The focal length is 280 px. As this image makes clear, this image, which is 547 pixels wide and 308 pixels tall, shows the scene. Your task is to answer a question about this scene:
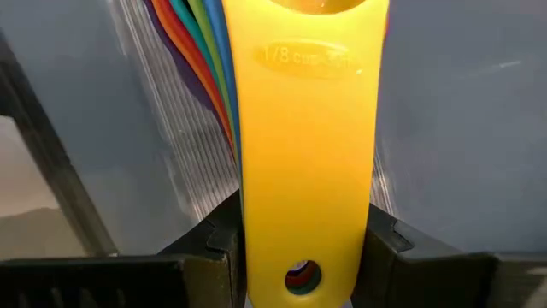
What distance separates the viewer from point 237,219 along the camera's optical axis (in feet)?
0.250

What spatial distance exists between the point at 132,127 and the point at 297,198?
0.151m

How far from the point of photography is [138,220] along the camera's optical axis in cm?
19.2

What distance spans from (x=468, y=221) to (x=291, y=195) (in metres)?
0.168

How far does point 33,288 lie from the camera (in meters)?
0.035

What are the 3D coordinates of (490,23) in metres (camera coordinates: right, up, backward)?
(0.124, 0.074, -0.157)

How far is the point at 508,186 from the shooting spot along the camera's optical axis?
6.79 inches

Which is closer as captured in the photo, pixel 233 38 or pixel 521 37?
pixel 233 38

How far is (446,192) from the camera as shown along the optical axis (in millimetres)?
176

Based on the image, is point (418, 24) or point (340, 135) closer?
point (340, 135)

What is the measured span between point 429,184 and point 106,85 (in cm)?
21.4

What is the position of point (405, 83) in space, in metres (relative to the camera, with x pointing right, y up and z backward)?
(0.080, 0.042, -0.166)

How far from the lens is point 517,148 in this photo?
0.168m

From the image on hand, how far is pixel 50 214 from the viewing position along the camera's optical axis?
0.196m

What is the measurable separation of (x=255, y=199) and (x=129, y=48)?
155mm

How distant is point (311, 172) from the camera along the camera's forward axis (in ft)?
0.216

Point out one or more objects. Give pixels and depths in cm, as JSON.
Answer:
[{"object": "basket wall", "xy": [162, 162], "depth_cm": 18.4}]

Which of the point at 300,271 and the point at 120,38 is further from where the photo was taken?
the point at 120,38
